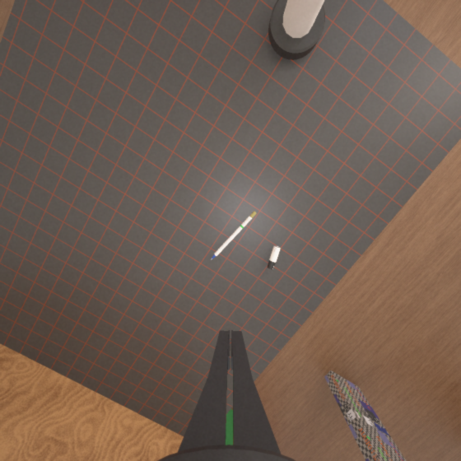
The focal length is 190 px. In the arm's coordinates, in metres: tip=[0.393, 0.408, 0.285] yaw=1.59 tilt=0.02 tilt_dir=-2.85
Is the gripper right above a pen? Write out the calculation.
Pen: at (234, 234)
Going straight down, the gripper lands at: (232, 240)
Error right in the image ≈ 0.003 m
Error up in the image ≈ 0.016 m
Image right, in the arm's axes = (cos(yaw), sin(yaw)) = (cos(1.59), sin(1.59)) = (-0.019, 1.000)
Image up, in the arm's axes = (-sin(yaw), cos(yaw)) = (-1.000, -0.019)
Move = error right × image right + error up × image up = 0.003 × (-0.019, 1.000) + 0.016 × (-1.000, -0.019) = (-0.016, 0.003) m
New position = tip + move = (0.393, 0.408) + (-0.016, 0.003) = (0.377, 0.411) m
Length of the move = √((-0.016)² + 0.003²) = 0.016 m
Lined up (within 0.02 m)? 0.016 < 0.02, so yes
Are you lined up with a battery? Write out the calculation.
Battery: at (273, 257)
Going straight down, the gripper lands at: (232, 240)
Error right in the image ≈ 0.087 m
Error up in the image ≈ -0.031 m
Image right, in the arm's axes = (cos(yaw), sin(yaw)) = (cos(1.59), sin(1.59)) = (-0.019, 1.000)
Image up, in the arm's axes = (-sin(yaw), cos(yaw)) = (-1.000, -0.019)
Move = error right × image right + error up × image up = 0.087 × (-0.019, 1.000) + (-0.031) × (-1.000, -0.019) = (0.029, 0.088) m
New position = tip + move = (0.393, 0.408) + (0.029, 0.088) = (0.422, 0.496) m
Length of the move = √(0.029² + 0.088²) = 0.093 m
Lined up (within 0.02 m)? 0.093 ≥ 0.02, so no
